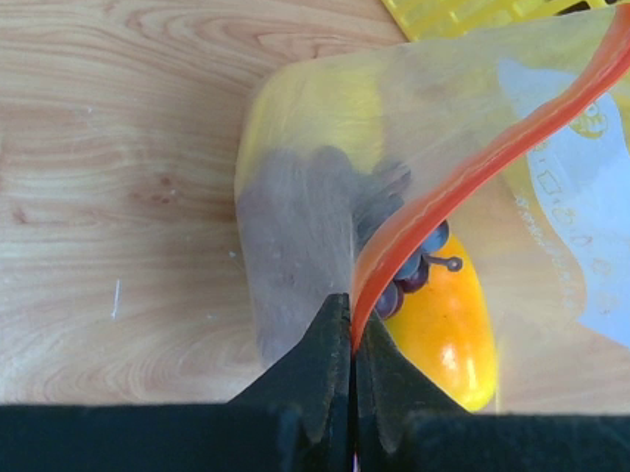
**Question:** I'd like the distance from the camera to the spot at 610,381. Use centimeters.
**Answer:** 47.4cm.

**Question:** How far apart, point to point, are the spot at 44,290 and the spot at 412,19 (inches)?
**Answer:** 10.9in.

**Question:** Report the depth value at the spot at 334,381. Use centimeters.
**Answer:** 9.2cm.

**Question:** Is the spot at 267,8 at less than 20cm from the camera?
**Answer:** No.

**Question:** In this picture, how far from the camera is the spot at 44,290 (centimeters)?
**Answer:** 31.7cm.

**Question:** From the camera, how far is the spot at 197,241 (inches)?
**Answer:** 13.7in.

